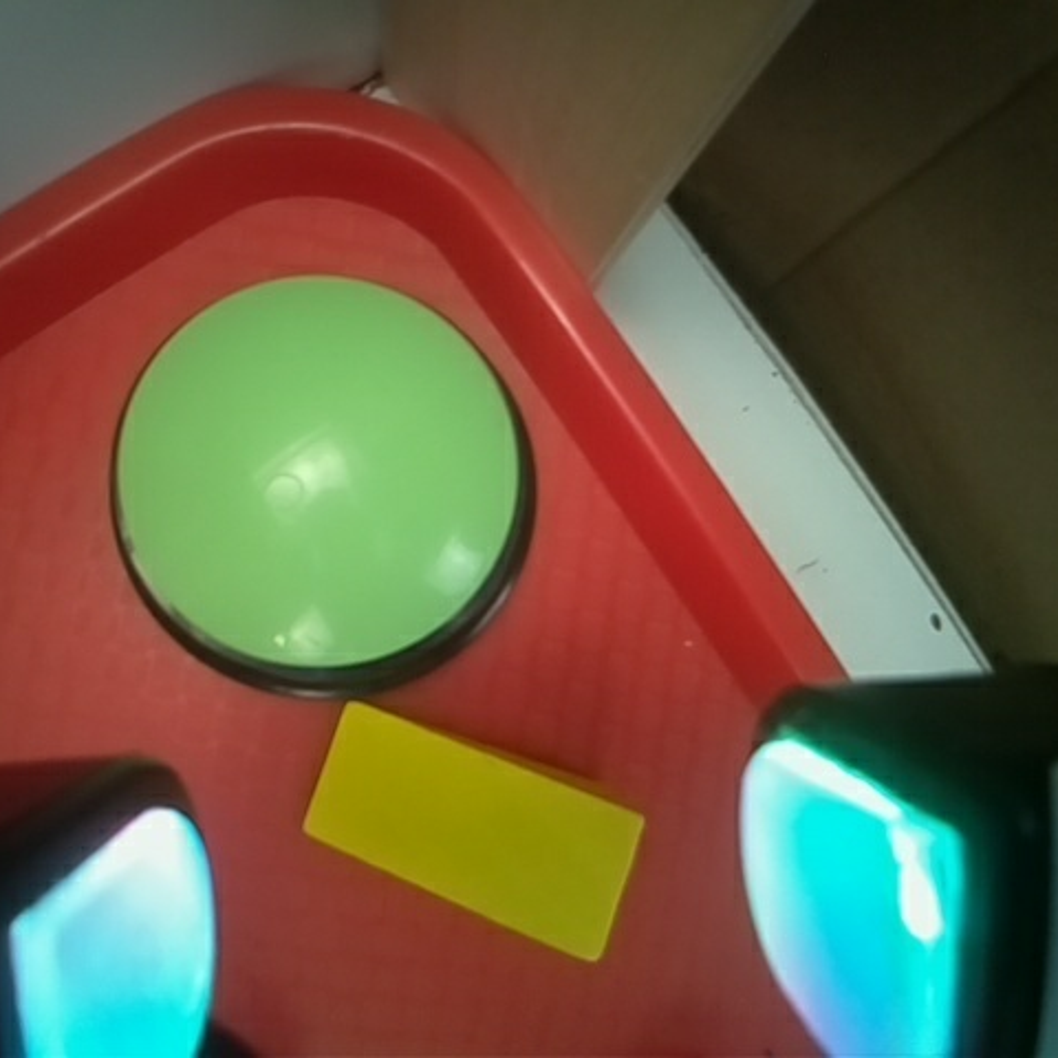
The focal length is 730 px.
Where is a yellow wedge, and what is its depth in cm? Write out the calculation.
Location: (472, 829)
Edge pixels: (322, 767), (623, 891)
Span in pixels = √((623 − 322)² + (891 − 767)²) = 326 px
Physical span ≈ 6.3 cm
Distance from the camera = focal length × physical span / span in pixels = 730 × 6.3 / 326 = 14.1 cm
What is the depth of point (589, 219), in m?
0.138
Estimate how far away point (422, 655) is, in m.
0.137
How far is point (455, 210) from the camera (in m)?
0.152
